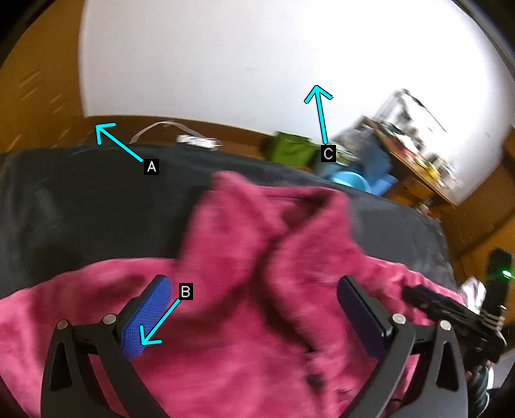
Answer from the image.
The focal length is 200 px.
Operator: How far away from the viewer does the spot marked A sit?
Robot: 109.3 cm
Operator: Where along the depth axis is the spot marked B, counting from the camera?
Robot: 6.4 cm
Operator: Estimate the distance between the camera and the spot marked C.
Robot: 107.0 cm
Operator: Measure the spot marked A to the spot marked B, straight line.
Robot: 180.4 cm
